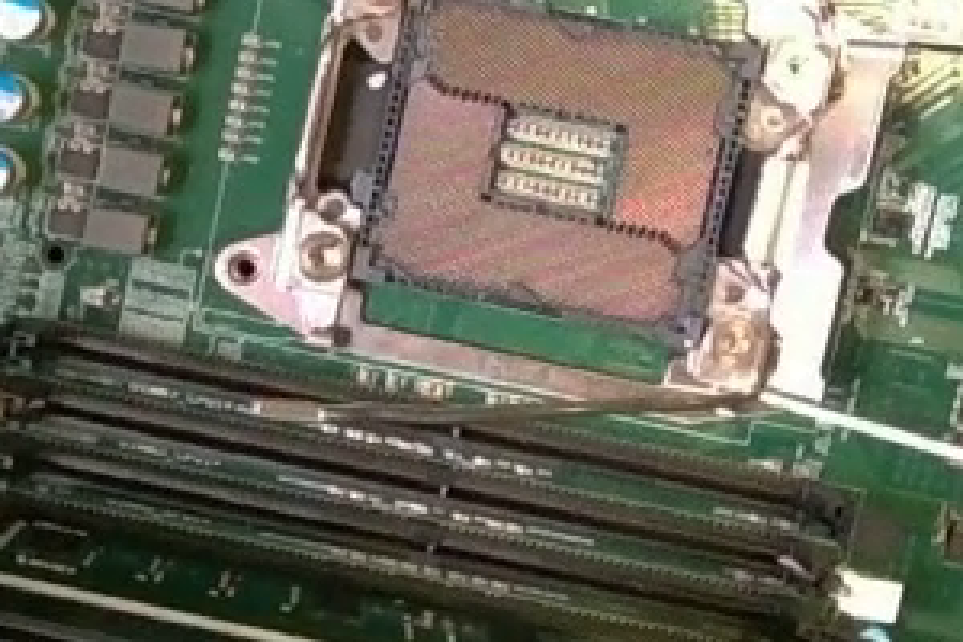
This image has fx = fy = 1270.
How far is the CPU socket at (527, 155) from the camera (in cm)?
20.5
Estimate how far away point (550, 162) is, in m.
0.213
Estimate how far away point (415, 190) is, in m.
0.213
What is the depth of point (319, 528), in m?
0.215
